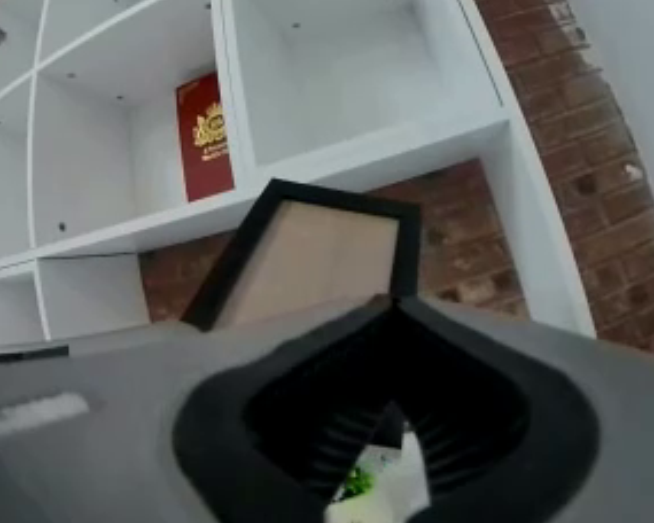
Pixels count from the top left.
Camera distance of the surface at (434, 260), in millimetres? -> 651
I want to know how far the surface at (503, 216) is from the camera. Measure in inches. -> 20
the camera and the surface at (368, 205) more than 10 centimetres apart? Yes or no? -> yes
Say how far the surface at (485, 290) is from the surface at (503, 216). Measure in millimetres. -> 174
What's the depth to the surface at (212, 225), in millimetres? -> 565
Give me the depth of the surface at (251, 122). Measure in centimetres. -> 39
